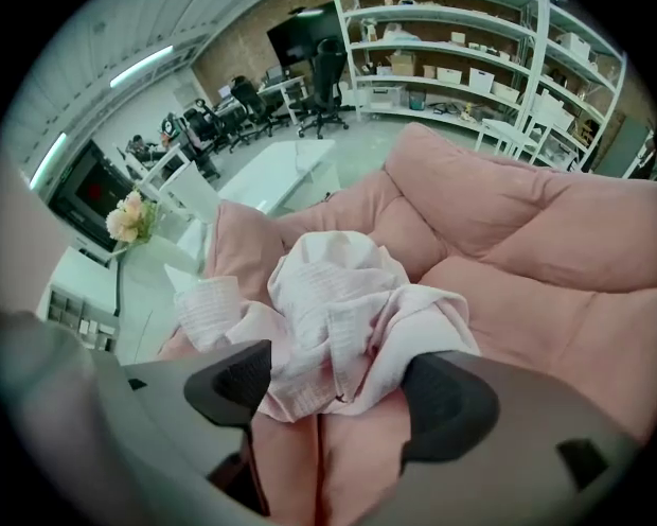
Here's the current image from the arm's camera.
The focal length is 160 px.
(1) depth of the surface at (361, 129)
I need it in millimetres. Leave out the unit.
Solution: 1769
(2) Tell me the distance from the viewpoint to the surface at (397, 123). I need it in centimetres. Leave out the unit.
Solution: 169.8
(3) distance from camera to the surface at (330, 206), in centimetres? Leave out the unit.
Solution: 49.9
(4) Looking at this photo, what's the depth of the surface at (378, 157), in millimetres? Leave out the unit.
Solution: 1407
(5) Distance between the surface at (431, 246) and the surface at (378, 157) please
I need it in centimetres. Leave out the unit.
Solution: 151.4
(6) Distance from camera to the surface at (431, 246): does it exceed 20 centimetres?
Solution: Yes.
